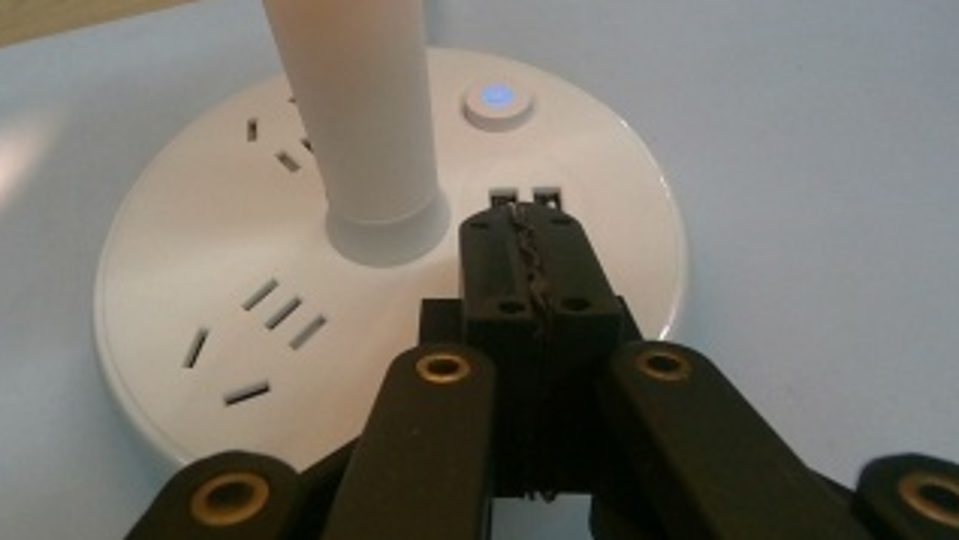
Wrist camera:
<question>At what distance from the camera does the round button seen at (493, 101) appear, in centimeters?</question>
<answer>14.6cm</answer>
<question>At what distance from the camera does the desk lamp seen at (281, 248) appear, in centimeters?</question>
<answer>12.7cm</answer>
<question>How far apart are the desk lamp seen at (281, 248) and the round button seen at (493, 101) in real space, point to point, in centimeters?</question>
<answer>5.7cm</answer>
